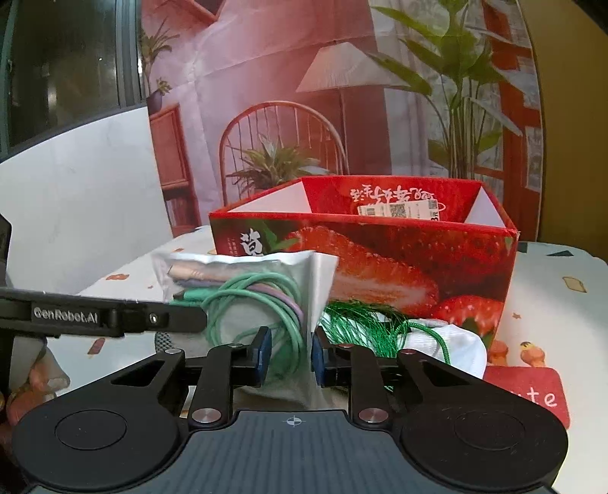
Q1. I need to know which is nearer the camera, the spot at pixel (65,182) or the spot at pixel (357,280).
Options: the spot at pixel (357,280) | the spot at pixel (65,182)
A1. the spot at pixel (357,280)

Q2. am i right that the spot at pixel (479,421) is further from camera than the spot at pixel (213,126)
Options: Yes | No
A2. No

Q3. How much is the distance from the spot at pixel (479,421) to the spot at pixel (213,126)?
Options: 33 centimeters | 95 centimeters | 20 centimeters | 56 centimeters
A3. 95 centimeters

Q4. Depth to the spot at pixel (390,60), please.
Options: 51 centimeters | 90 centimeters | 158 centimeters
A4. 51 centimeters

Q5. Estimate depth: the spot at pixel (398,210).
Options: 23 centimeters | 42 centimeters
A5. 42 centimeters

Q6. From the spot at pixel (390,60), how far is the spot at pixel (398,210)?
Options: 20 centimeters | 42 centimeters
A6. 42 centimeters

